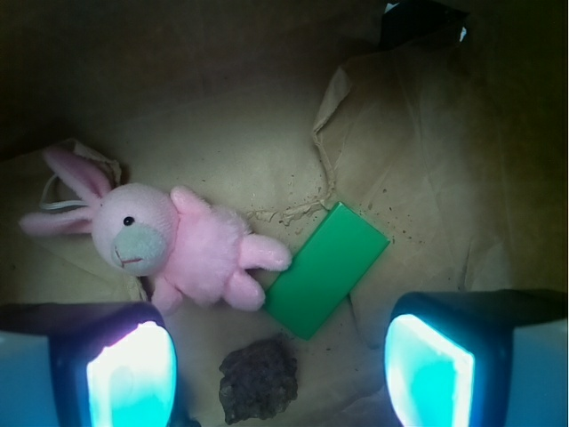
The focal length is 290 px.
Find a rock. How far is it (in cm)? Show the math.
Position in the image: (259, 380)
Opposite edges: (218, 391), (297, 370)
Apparent size = sqrt((297 - 218)^2 + (391 - 370)^2) = 82 px
True size: about 3.7 cm
Depth = focal length * true size / apparent size = 290 * 3.7 / 82 = 13.1 cm
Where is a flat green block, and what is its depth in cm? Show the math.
Position in the image: (328, 269)
Opposite edges: (283, 324), (365, 220)
Apparent size = sqrt((365 - 283)^2 + (324 - 220)^2) = 132 px
True size: about 6.1 cm
Depth = focal length * true size / apparent size = 290 * 6.1 / 132 = 13.4 cm
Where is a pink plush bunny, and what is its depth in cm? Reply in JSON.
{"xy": [164, 241], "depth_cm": 11.1}
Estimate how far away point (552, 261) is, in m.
0.110
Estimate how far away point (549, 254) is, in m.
0.111
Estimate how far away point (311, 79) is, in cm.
14.4
